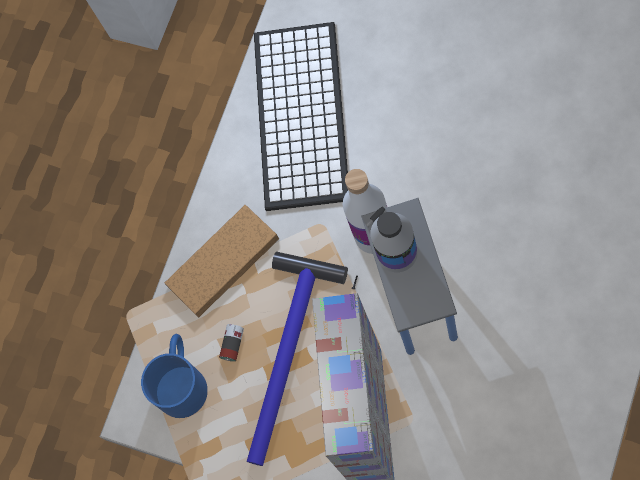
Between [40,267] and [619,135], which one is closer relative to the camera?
[619,135]

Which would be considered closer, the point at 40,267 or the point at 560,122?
the point at 560,122

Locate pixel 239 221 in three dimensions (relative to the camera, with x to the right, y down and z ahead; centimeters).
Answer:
(-12.1, -2.8, 193.1)

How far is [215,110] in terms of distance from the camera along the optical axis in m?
2.985

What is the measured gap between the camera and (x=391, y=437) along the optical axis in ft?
5.971

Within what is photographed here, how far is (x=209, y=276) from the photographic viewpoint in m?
1.910

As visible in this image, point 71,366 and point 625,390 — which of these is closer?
point 625,390

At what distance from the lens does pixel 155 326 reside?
6.310 ft

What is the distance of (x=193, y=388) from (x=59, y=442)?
3.546ft

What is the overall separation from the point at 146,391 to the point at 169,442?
0.308 ft

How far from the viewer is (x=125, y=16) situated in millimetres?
2920

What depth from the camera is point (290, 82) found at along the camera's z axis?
200.1cm

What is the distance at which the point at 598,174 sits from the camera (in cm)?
189.9

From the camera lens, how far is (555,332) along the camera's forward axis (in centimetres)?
183.4

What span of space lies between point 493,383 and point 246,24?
1477 millimetres

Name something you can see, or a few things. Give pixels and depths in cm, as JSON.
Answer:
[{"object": "battery", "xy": [231, 342], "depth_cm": 187.1}, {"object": "bottle", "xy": [394, 242], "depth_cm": 161.1}]

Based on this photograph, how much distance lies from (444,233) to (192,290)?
384 millimetres

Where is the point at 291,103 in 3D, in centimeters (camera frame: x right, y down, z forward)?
(-4.4, -21.2, 198.9)
